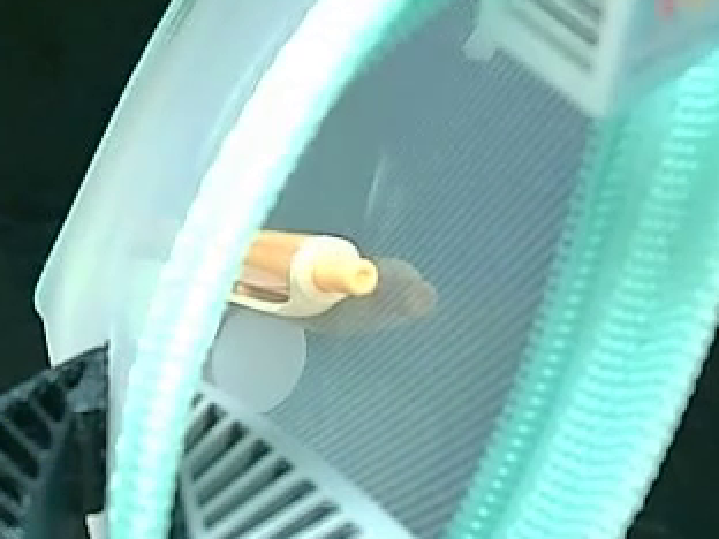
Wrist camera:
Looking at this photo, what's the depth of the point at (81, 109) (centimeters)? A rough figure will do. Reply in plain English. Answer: Seen from the camera, the point at (81, 109) lies at a depth of 29 centimeters.
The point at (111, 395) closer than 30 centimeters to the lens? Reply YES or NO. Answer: YES.
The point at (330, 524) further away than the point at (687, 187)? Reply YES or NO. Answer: NO.
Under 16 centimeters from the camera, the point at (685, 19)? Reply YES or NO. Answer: YES.
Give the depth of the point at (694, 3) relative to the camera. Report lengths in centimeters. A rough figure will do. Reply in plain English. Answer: The estimated depth of the point at (694, 3) from the camera is 10 centimeters.
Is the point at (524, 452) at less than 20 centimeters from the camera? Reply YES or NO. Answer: YES.
